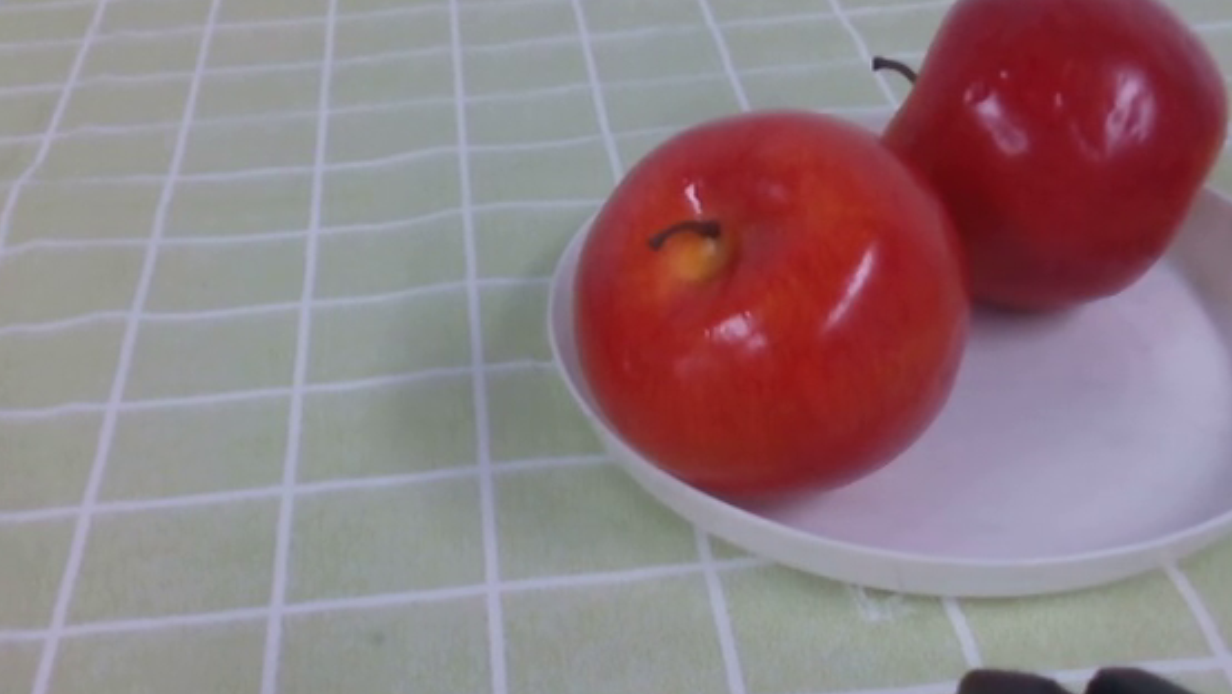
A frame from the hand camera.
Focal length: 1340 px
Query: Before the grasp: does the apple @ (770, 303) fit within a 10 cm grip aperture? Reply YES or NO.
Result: YES
